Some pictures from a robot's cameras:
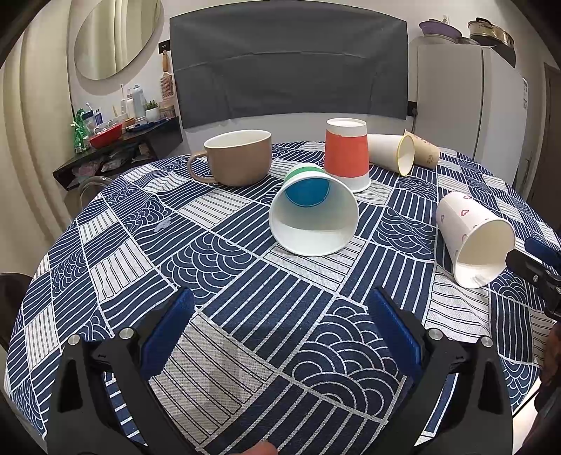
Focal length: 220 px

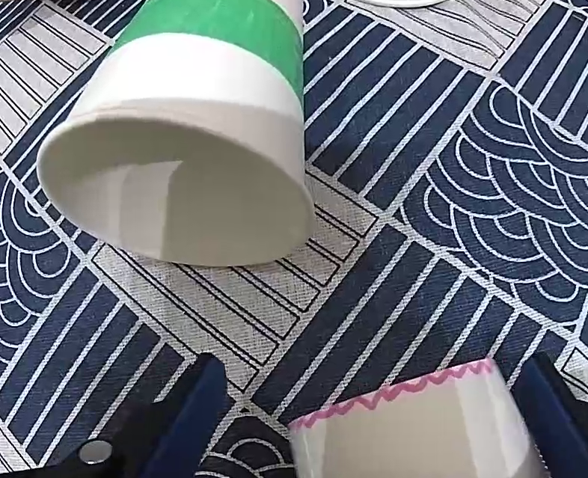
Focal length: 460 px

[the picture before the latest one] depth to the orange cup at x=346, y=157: 0.26m
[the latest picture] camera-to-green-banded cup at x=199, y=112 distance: 0.09m
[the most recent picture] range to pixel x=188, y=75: 0.09m
